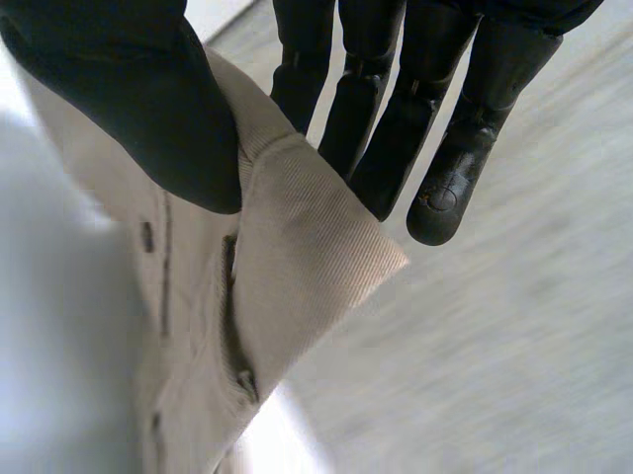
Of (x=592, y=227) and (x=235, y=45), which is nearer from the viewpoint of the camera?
(x=592, y=227)

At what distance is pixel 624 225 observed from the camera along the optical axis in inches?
19.34

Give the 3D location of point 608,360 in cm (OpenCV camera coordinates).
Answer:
(35.5, 15.3, 46.2)

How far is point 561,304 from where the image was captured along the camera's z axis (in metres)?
0.494

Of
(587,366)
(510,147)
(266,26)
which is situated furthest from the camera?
(266,26)

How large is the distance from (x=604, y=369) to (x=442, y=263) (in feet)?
0.740

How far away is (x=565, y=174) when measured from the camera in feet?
1.745

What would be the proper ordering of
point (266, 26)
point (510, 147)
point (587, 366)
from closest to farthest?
point (587, 366), point (510, 147), point (266, 26)

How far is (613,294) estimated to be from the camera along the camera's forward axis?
47.7 cm

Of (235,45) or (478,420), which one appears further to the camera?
(235,45)

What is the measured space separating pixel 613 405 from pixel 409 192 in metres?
0.367

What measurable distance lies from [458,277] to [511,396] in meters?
0.162

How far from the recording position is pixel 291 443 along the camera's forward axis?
510mm

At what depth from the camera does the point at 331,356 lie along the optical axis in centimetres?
58.0

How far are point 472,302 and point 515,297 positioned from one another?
55 mm

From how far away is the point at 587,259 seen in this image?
19.55 inches

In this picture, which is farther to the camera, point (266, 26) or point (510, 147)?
point (266, 26)

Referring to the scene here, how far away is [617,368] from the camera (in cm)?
45.8

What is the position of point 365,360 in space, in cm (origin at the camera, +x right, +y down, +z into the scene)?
(7.6, 18.4, 56.3)

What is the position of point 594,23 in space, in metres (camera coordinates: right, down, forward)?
(0.416, -0.311, 0.570)

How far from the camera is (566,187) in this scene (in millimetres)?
527

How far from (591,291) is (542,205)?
12.6 cm

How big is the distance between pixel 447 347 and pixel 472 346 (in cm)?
3.2
